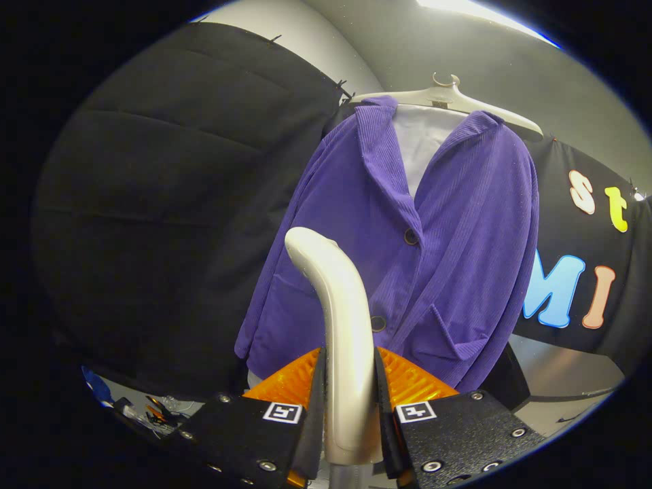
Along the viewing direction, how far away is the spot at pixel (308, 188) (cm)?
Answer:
33.7 cm
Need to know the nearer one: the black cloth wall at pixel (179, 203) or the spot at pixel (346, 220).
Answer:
the spot at pixel (346, 220)
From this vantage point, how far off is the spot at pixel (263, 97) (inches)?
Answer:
27.6 in
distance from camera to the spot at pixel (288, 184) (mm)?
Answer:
902 mm
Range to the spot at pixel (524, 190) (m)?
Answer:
0.193 m
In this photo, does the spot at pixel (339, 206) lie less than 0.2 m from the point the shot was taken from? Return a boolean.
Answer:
false
